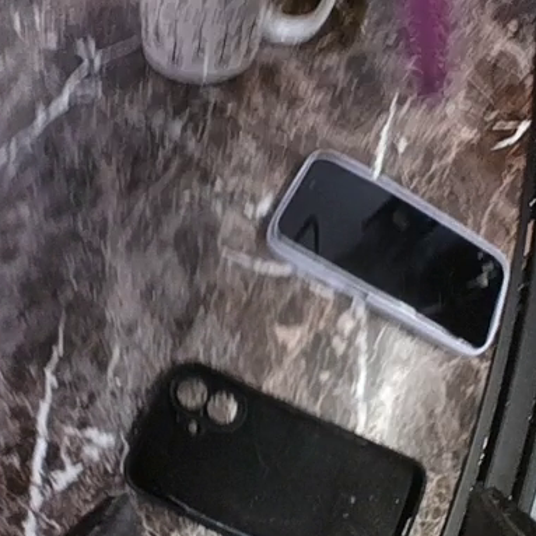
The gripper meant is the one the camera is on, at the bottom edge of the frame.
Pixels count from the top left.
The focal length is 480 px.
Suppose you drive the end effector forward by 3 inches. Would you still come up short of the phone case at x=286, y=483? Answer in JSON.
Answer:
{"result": true}
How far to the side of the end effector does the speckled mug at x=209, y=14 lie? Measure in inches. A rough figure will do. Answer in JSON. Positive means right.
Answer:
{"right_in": -2}
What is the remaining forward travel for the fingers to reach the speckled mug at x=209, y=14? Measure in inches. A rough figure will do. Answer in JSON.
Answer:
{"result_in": 9}
